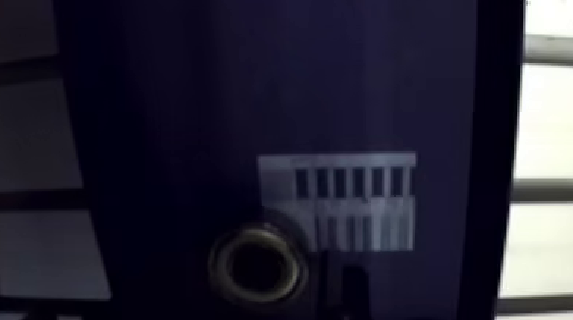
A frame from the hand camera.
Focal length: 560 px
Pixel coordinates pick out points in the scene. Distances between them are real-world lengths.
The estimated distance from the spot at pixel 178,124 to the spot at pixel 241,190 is 3.0 cm.
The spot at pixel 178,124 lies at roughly 17.8 cm from the camera.
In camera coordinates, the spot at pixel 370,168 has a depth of 17.7 cm.
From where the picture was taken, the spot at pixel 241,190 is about 18.4 cm away.
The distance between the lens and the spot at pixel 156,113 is 17.7 cm.
